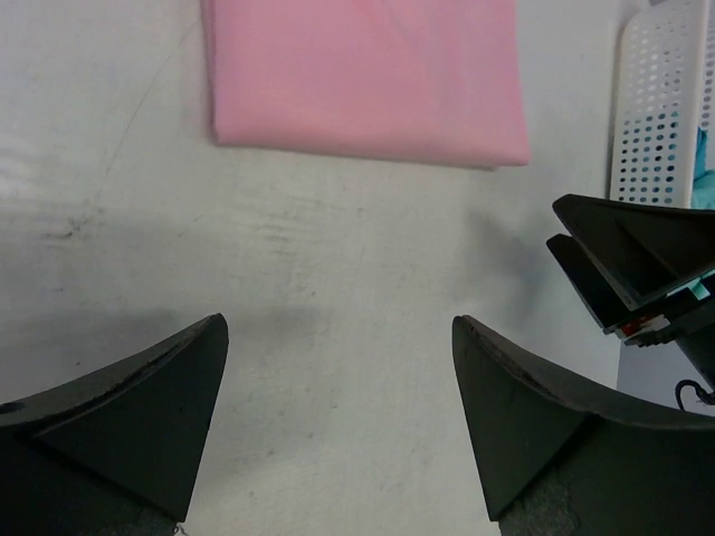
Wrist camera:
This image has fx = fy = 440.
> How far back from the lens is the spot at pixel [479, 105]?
11.0 inches
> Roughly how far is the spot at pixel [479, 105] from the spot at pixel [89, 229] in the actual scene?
9.2 inches
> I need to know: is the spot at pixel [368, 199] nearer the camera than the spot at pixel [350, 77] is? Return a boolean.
False
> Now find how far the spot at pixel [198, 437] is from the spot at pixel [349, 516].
6.6 inches
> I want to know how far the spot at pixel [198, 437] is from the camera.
4.8 inches
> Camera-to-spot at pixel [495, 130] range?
11.3 inches
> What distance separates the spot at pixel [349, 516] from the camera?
10.0 inches
